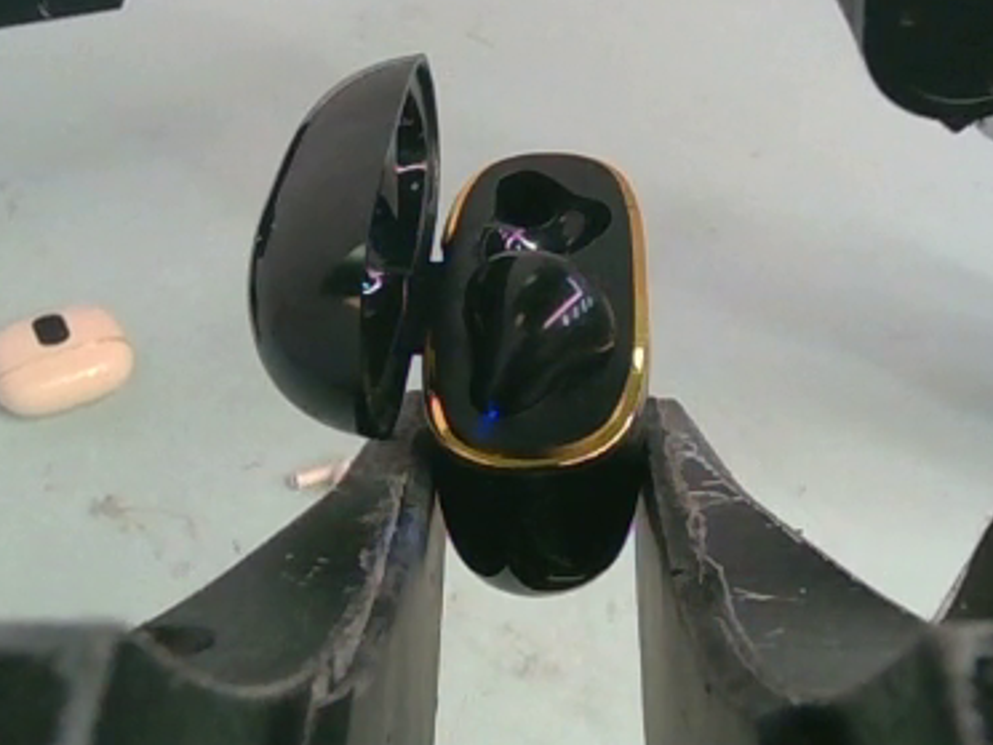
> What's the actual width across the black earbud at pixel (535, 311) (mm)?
15 millimetres
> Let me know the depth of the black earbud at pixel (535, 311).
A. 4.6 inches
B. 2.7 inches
A. 4.6 inches
